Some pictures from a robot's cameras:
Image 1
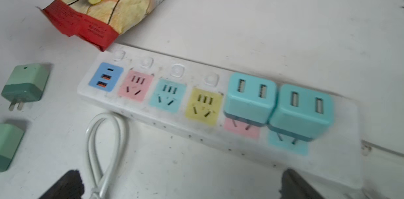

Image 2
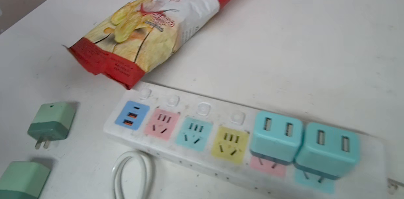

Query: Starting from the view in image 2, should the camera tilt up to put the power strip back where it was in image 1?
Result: no
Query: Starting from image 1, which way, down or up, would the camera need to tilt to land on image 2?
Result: up
